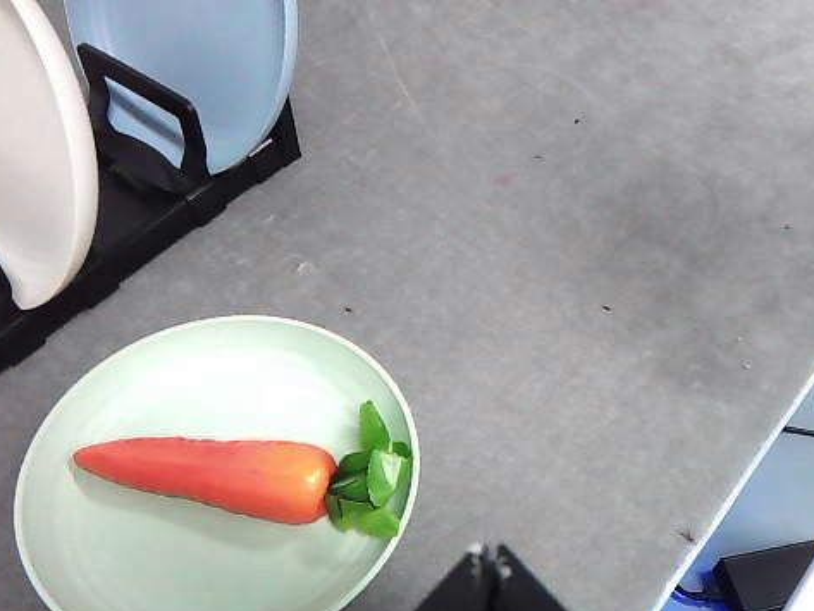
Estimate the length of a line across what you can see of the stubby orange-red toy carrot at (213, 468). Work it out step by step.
Real size ≈ 13.2 cm
Endpoints: (82, 447), (327, 488)
Size in the image = √((327 − 82)² + (488 − 447)²) = 248 px
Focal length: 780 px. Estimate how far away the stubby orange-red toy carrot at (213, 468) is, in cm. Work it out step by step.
Distance = focal length × real size ÷ size in the image = 780 × 13.2 ÷ 248 = 41.5 cm
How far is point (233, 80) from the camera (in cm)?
49.2
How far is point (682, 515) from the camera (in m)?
0.420
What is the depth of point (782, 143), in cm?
58.2
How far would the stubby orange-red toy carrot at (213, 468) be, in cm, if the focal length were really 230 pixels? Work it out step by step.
Distance = focal length × real size ÷ size in the image = 230 × 13.2 ÷ 248 = 12.2 cm
